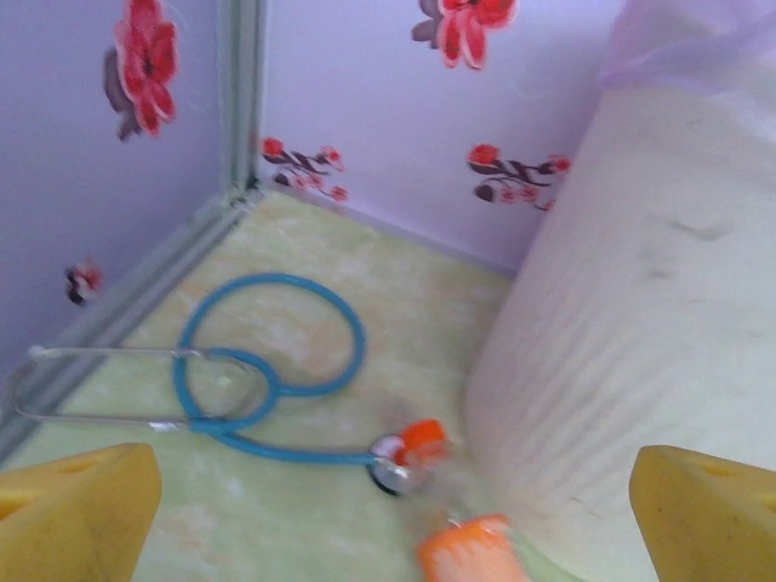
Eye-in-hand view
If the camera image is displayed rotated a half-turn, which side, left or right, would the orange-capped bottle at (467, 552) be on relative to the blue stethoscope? left
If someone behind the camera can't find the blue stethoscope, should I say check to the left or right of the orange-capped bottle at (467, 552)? left
